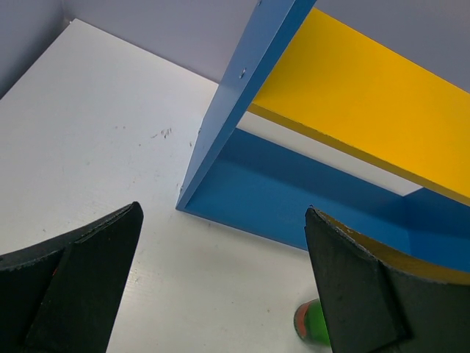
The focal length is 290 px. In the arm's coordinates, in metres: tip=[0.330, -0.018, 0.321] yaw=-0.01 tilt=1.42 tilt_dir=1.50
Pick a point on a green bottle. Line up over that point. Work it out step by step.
Green bottle: pixel (309, 319)
Where the gripper would land: (145, 293)
Offset right in the picture ~ 0.232 m
Offset up in the picture ~ -0.026 m
Picture right, in the arm's axes = (cos(yaw), sin(yaw)) = (cos(-0.01), sin(-0.01)) = (1.000, -0.010)
Picture up, in the arm's axes = (-sin(yaw), cos(yaw)) = (0.010, 1.000)
Move = offset right * picture right + offset up * picture up = 0.232 * (1.000, -0.010) + (-0.026) * (0.010, 1.000) = (0.232, -0.028) m
Goal = tip + move = (0.330, -0.018) + (0.232, -0.028) = (0.562, -0.046) m
Distance to move = sqrt(0.232**2 + (-0.028)**2) = 0.234 m
Lined up to begin with (within 0.02 m)? 0.234 >= 0.02, so no
